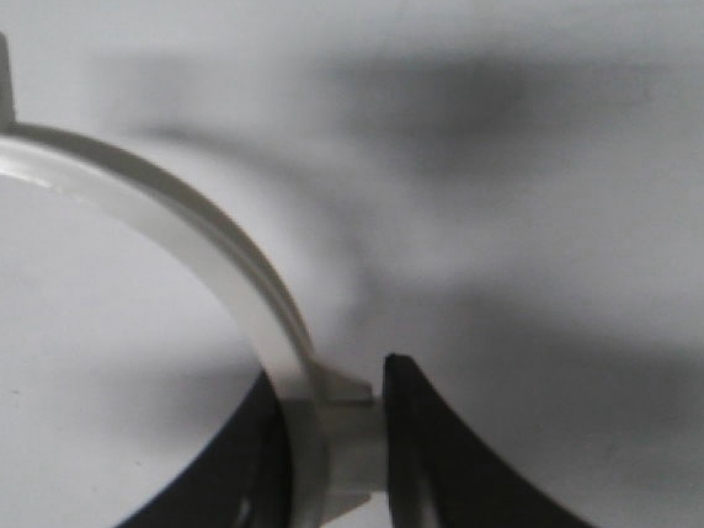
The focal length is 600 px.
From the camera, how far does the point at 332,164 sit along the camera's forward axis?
155 millimetres

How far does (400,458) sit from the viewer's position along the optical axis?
8.1cm

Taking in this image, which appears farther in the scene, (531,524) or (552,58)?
(552,58)

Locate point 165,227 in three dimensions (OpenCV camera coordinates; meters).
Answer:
(-0.028, -0.006, 0.092)

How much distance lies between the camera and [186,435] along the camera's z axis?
0.550 feet

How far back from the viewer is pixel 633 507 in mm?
176

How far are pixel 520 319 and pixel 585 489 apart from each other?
5.2 cm

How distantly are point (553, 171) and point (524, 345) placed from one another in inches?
1.83

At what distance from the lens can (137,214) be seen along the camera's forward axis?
91mm

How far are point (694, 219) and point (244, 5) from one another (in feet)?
0.416

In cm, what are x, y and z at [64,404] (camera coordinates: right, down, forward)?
(-7.8, 3.8, 16.5)

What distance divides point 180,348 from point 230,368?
1.5cm

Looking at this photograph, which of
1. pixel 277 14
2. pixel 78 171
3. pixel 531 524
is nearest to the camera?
pixel 531 524

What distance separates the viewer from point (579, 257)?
0.162 m

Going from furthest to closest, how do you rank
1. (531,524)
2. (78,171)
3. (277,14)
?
(277,14), (78,171), (531,524)

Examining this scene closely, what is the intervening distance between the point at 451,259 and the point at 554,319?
0.032 m

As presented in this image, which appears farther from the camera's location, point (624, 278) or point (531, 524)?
point (624, 278)

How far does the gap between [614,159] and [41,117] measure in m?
0.146

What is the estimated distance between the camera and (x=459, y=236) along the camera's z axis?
160 millimetres

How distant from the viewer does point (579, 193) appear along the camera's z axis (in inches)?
6.24

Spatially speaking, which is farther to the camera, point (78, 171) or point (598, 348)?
point (598, 348)

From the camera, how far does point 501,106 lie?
0.154m

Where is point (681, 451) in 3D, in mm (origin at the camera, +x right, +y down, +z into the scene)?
(90, 51, 173)
